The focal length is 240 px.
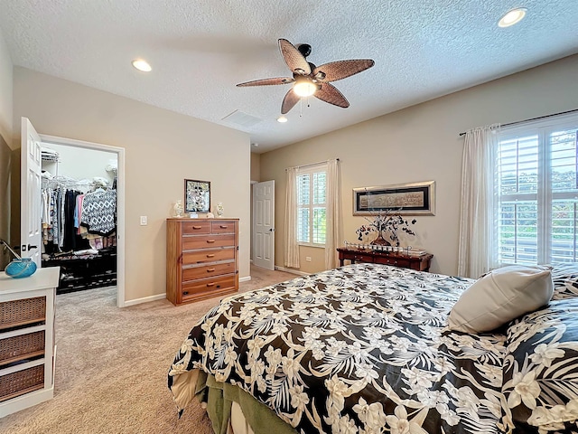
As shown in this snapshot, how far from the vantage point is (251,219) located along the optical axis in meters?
6.25

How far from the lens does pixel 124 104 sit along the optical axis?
3229 mm

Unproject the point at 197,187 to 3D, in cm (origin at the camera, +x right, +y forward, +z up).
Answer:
(-150, 393, 48)

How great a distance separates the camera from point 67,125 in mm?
2855

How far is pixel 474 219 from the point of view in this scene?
287 cm

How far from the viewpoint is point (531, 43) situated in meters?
2.19

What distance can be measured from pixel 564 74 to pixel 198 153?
14.8ft

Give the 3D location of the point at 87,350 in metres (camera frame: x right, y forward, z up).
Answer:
(-1.83, 2.18, -1.21)

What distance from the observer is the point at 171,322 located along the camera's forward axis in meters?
2.76

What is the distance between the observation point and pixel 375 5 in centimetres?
181

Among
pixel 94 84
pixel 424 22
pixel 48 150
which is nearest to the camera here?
pixel 424 22

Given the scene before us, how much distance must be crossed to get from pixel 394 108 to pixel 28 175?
14.0ft

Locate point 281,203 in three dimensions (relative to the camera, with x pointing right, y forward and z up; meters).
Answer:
(-0.18, 5.55, 0.30)

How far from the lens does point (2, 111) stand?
7.23 ft

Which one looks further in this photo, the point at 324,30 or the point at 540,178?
the point at 540,178

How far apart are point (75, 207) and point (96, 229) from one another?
480 millimetres

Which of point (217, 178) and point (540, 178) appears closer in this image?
point (540, 178)

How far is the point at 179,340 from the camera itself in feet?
7.79

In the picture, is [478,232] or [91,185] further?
[91,185]

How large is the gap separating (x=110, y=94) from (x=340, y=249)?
382 centimetres

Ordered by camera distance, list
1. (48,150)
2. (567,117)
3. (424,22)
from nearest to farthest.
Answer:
(424,22) → (567,117) → (48,150)

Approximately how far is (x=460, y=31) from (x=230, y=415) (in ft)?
10.6

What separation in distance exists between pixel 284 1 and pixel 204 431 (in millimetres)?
2883
